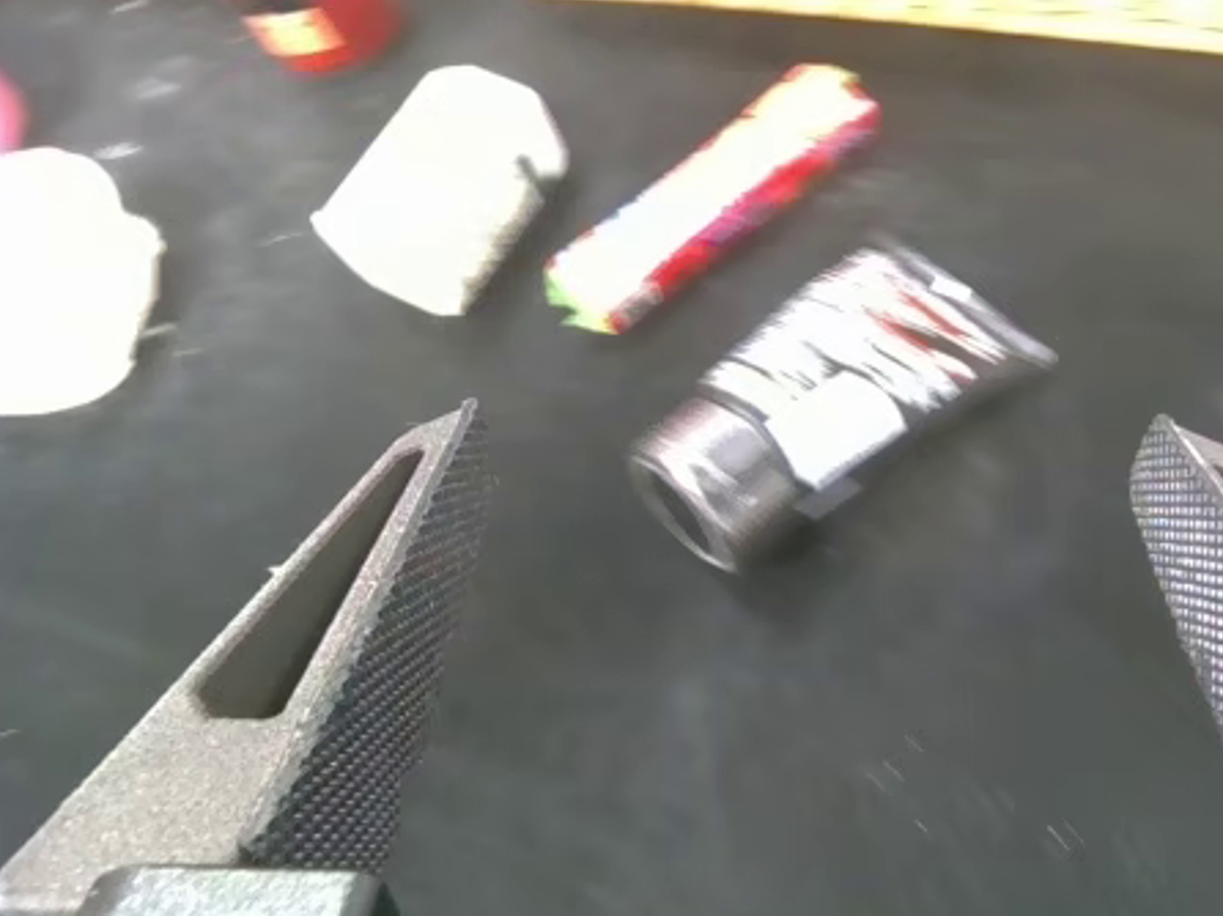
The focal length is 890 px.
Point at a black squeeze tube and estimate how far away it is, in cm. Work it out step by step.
Location: (881, 352)
Endpoints: (775, 313), (874, 465)
Size in pixels = sqrt((874 - 775)**2 + (465 - 313)**2) = 181 px
Actual size ~ 5.9 cm
Distance from the camera = focal length * actual size / size in pixels = 890 * 5.9 / 181 = 29.0 cm
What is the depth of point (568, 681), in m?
0.284
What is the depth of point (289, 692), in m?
0.086
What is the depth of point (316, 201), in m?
0.367
